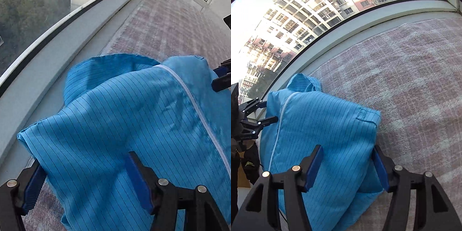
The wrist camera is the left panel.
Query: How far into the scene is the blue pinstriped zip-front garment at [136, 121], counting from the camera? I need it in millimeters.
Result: 134 millimeters or so.
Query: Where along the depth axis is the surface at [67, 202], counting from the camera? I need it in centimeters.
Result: About 9.0 centimeters.
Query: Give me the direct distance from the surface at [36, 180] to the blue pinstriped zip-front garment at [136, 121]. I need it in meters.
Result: Approximately 0.098 meters.
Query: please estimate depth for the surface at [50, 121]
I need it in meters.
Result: It's about 0.099 meters away.
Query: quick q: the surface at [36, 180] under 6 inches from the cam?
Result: yes
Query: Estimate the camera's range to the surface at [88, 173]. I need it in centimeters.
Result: 10.2 centimeters, roughly.
